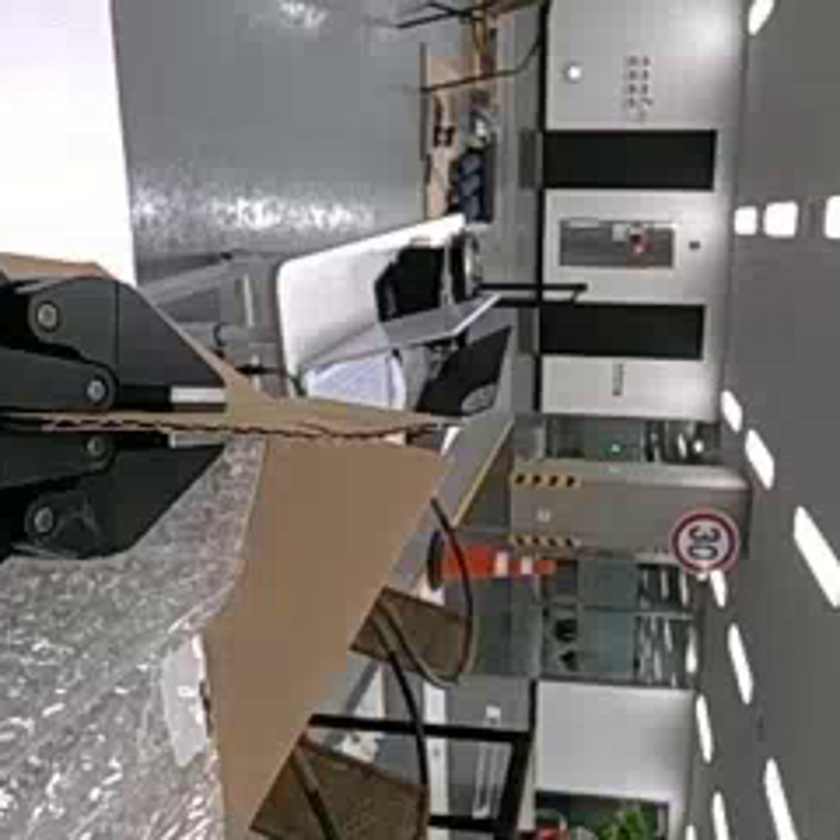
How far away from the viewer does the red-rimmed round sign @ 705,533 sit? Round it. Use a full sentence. The camera sees the red-rimmed round sign @ 705,533 at a depth of 525cm.
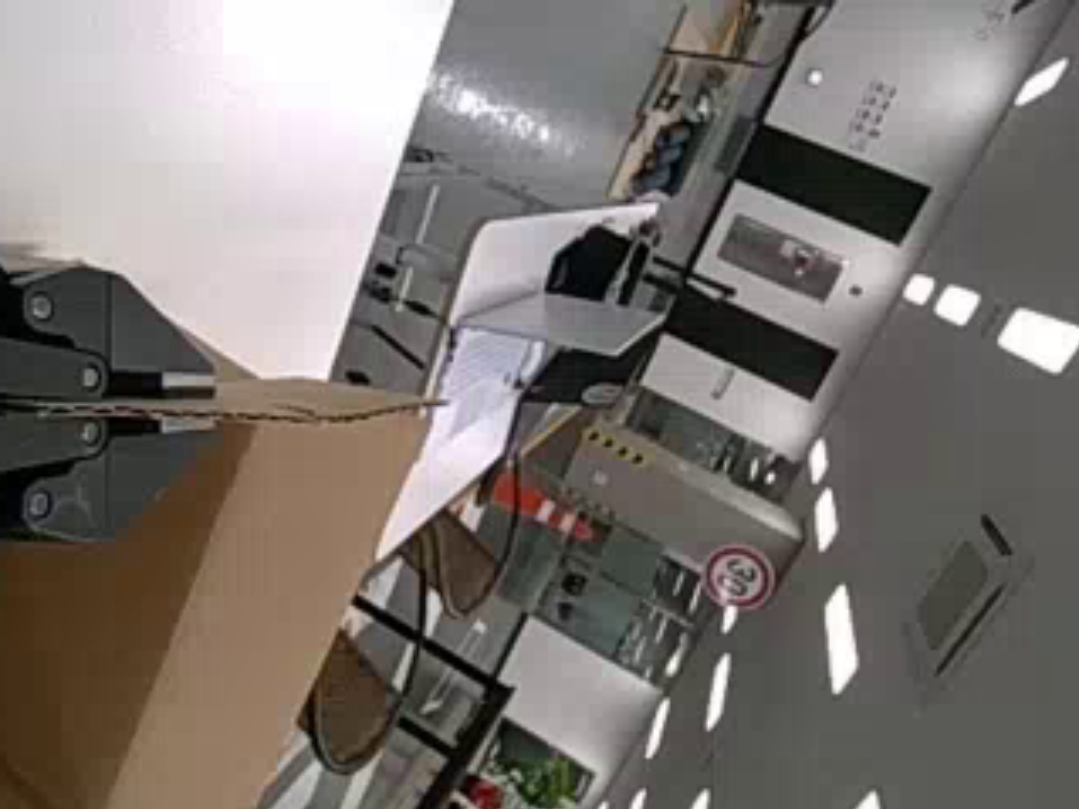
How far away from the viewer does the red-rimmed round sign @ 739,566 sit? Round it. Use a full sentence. The camera sees the red-rimmed round sign @ 739,566 at a depth of 507cm.
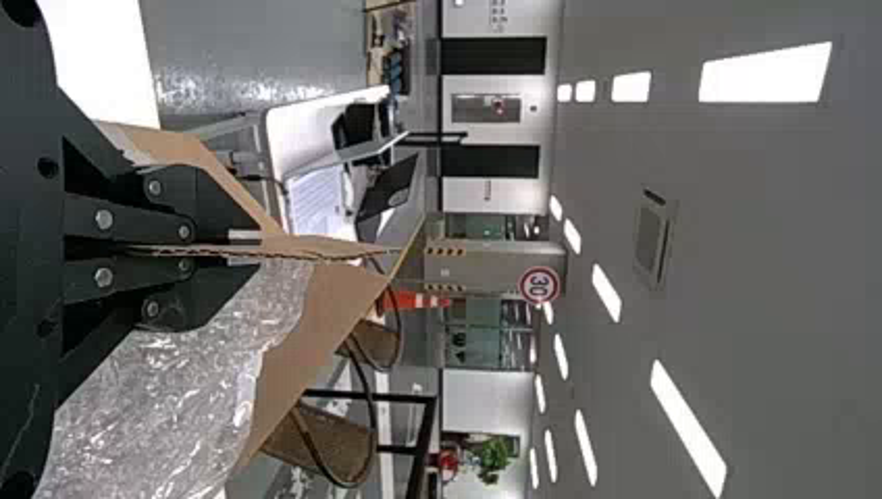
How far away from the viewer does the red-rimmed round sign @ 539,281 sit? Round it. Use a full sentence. The camera sees the red-rimmed round sign @ 539,281 at a depth of 527cm.
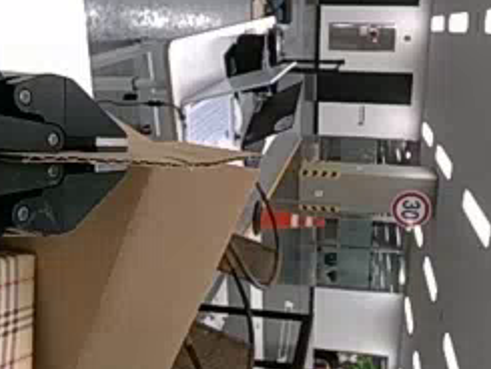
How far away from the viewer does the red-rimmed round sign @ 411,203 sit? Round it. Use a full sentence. The camera sees the red-rimmed round sign @ 411,203 at a depth of 523cm.
